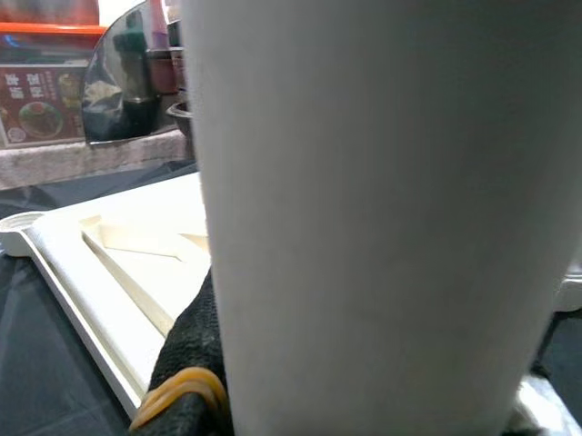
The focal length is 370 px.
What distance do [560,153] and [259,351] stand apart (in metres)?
0.049

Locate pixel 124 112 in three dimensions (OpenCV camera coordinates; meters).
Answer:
(-0.458, -0.268, 0.987)

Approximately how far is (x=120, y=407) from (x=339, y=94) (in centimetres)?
27.6

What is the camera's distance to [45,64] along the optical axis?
0.882m

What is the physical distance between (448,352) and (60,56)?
110.1cm

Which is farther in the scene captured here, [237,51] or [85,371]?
[85,371]

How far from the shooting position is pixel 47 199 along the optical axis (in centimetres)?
59.0

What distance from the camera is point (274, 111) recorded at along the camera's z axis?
0.044 meters

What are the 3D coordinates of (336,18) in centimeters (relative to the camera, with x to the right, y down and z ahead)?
(0.4, -2.0, 3.9)

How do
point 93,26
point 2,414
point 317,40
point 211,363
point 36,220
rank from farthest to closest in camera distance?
point 93,26
point 36,220
point 2,414
point 211,363
point 317,40

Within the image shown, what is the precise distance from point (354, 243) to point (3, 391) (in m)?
0.320

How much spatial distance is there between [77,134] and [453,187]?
1101mm

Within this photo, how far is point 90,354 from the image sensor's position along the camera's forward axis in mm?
289

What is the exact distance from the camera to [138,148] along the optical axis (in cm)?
100.9

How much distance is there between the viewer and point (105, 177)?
68.3cm

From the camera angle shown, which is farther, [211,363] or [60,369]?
[60,369]

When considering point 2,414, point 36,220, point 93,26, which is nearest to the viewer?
point 2,414

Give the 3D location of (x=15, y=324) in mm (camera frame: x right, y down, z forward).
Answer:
(-241, 98, 318)

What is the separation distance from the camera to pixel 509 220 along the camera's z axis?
0.044m

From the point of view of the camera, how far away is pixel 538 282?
0.050 metres

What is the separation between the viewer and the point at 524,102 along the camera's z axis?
4.0cm

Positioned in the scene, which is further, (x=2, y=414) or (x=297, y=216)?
(x=2, y=414)
